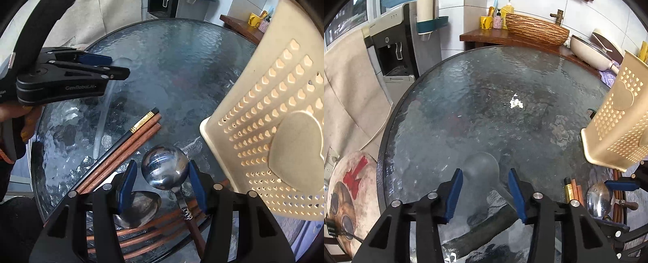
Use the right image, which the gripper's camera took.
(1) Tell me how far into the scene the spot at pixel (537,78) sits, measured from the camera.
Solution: approximately 25.9 centimetres
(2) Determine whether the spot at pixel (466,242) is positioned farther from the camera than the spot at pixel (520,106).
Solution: no
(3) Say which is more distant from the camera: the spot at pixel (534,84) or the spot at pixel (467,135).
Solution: the spot at pixel (534,84)
